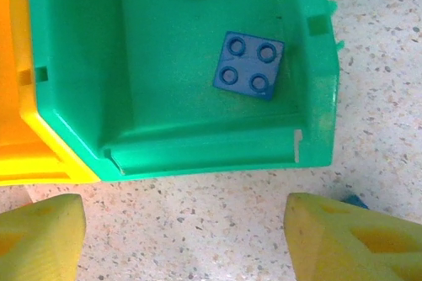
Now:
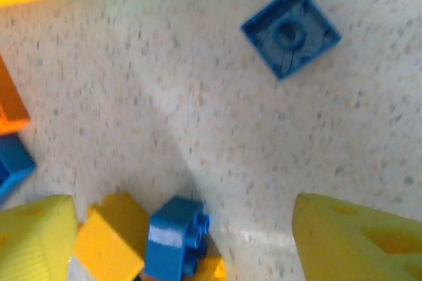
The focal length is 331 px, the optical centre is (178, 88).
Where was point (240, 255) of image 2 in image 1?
out of view
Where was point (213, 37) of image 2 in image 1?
[271, 222]
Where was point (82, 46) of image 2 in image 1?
[129, 213]
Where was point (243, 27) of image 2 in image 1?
hidden
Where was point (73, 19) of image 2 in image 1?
[120, 185]
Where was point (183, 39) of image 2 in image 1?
[239, 220]
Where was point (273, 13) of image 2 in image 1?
hidden
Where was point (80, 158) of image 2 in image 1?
out of view
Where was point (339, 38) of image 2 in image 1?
hidden
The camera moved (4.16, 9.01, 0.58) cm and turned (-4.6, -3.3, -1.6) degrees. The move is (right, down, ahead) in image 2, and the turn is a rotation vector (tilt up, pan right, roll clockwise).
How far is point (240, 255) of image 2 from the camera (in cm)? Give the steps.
In image 1: out of view, so can't triangulate
Depth by eye ≈ 17.8 cm
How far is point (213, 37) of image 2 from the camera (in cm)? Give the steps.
In image 1: (271, 222)
Lens distortion: small
Without the rotation = (271, 222) rotated by (4.6, 3.3, 1.6) degrees = (285, 197)
Disparity in y = 197 − 37 = 160 px
Pixels from centre = 197 − 88 = 109 px
Depth = (focal length × move down − pixels from centre × move ahead) ÷ disparity = (331 × 9.01 − 109 × 0.58) ÷ 160 = (2982.31 − 63.22) ÷ 160 = 2919.09 ÷ 160 = 18.2 cm
